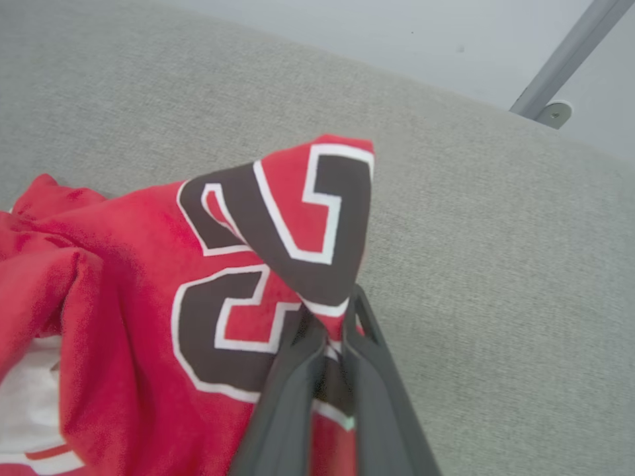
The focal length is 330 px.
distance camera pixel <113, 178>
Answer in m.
0.206m
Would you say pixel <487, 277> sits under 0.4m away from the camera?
Yep
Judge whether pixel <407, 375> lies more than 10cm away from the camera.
Yep
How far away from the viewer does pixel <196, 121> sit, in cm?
23.4cm
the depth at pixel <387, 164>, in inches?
9.6in
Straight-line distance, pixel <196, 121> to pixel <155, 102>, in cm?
3.5cm
